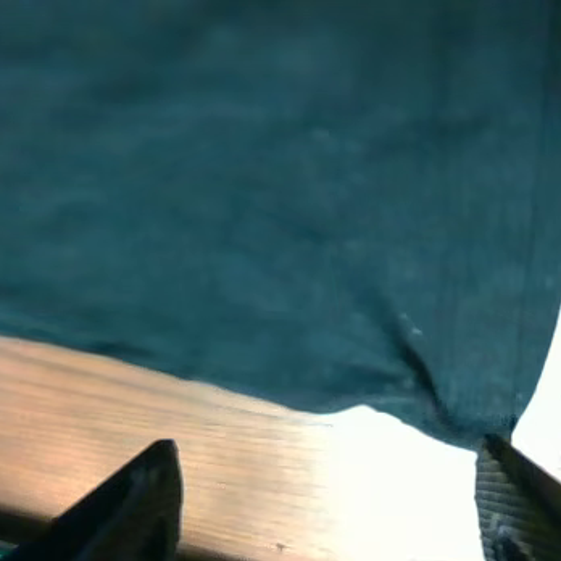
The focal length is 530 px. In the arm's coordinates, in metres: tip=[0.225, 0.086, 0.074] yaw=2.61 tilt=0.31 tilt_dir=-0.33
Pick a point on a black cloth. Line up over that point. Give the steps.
Black cloth: at (234, 192)
Where the gripper would land: (407, 270)
Gap right in the picture ≈ -0.061 m
Gap up in the picture ≈ 0.020 m
Picture right, in the arm's axes = (cos(yaw), sin(yaw)) = (cos(2.61), sin(2.61)) = (-0.862, 0.507)
Picture up, in the arm's axes = (-sin(yaw), cos(yaw)) = (-0.507, -0.862)
Move = gap right × picture right + gap up × picture up = -0.061 × (-0.862, 0.507) + 0.020 × (-0.507, -0.862) = (0.042, -0.048) m
Goal = tip + move = (0.225, 0.086) + (0.042, -0.048) = (0.267, 0.038) m
Length of the move = √(0.042² + (-0.048)²) = 0.064 m
Lined up already (within 0.02 m)? 0.064 ≥ 0.02, so no
